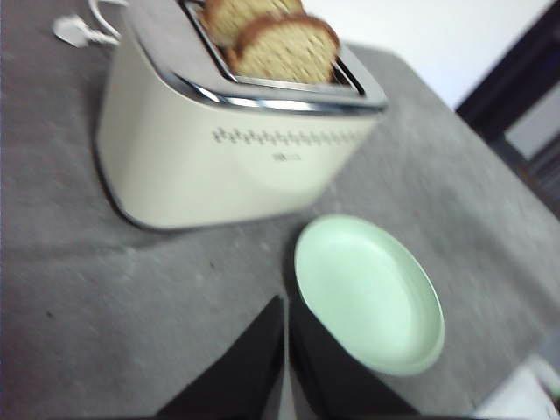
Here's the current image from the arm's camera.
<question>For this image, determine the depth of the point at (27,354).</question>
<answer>Roughly 11.4 inches.</answer>
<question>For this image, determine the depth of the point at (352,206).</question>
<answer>Roughly 23.3 inches.</answer>
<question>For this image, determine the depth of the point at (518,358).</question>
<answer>Roughly 21.2 inches.</answer>
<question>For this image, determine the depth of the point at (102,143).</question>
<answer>Roughly 15.5 inches.</answer>
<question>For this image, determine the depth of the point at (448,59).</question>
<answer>Roughly 53.0 inches.</answer>
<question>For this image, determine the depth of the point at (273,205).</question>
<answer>Roughly 17.6 inches.</answer>
